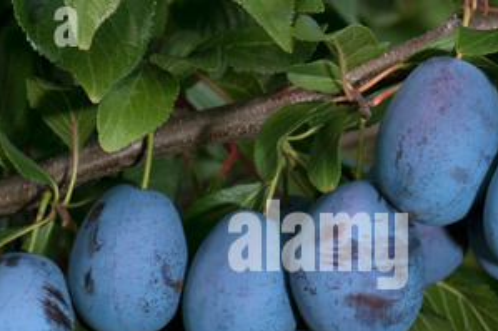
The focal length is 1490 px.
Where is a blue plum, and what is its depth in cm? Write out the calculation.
Position in the image: (438, 140)
Edge pixels: (415, 220), (463, 62)
Size in the image = √((463 − 415)² + (220 − 62)²) = 165 px
Real size ≈ 4.4 cm
Distance = focal length × real size / size in the image = 1490 × 4.4 / 165 = 39.7 cm
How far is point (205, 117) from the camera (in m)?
0.442
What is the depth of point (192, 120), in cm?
44.3
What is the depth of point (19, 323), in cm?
40.1
